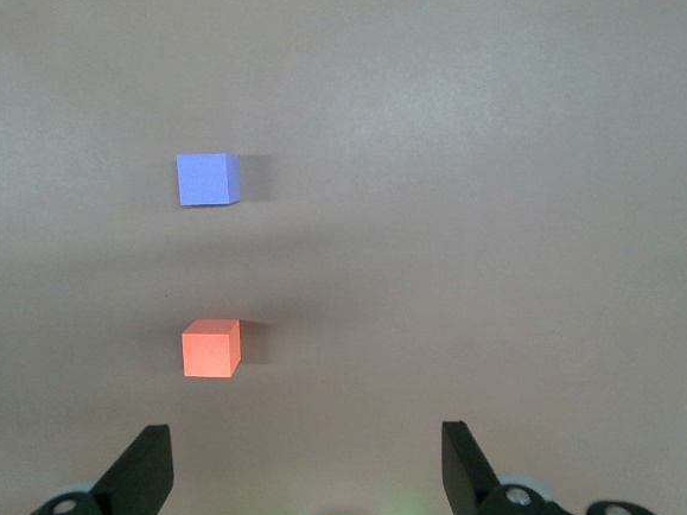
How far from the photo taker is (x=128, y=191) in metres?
0.613

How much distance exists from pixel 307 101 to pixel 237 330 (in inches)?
12.67

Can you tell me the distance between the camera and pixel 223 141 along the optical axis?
1.957 ft

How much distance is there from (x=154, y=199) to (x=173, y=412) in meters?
0.318

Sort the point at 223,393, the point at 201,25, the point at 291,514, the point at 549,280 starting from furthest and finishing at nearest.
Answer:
1. the point at 291,514
2. the point at 223,393
3. the point at 549,280
4. the point at 201,25

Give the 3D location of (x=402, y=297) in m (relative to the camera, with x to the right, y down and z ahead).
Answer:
(0.082, 0.055, 0.639)

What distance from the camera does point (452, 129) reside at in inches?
23.22

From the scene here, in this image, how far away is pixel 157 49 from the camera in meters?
0.573

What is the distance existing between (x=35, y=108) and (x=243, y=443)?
54.9 cm

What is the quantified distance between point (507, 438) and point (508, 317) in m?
0.192

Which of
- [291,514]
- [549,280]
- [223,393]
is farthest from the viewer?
[291,514]

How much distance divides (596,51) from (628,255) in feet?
0.878

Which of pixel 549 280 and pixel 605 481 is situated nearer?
pixel 549 280

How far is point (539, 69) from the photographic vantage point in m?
0.573

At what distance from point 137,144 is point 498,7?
0.487m

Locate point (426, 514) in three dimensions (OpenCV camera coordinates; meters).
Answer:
(0.130, 0.404, 0.713)

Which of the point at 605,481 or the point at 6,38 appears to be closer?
the point at 6,38

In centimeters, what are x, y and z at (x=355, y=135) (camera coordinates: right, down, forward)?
(1.5, -15.6, 59.3)

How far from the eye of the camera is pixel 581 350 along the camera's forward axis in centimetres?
65.2

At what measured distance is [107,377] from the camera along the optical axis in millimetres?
672

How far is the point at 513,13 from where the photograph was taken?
0.559m

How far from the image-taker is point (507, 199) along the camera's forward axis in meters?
0.608

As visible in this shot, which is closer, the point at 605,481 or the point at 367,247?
the point at 367,247
